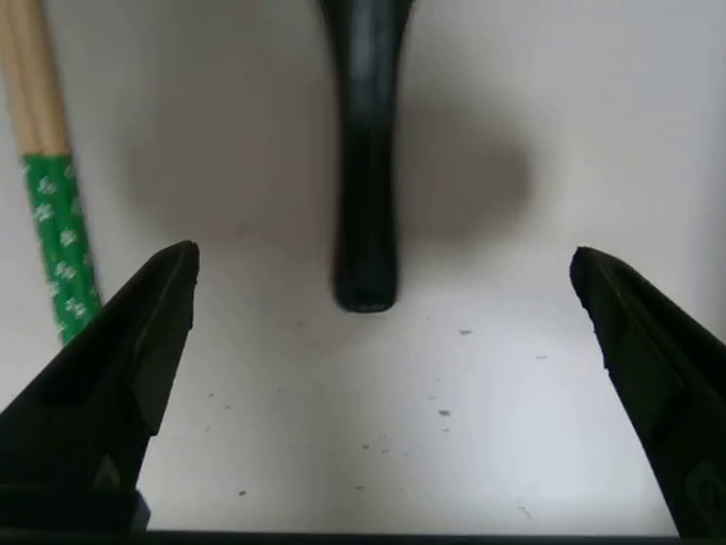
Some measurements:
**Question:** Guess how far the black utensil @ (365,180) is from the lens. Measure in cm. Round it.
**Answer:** 15 centimeters

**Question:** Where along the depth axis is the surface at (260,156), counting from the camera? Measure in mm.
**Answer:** 153 millimeters

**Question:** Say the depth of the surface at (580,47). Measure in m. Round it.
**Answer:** 0.15 meters

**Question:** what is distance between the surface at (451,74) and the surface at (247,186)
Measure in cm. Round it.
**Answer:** 7 centimeters

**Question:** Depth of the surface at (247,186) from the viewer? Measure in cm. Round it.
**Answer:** 16 centimeters

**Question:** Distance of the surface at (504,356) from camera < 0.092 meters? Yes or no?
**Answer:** no

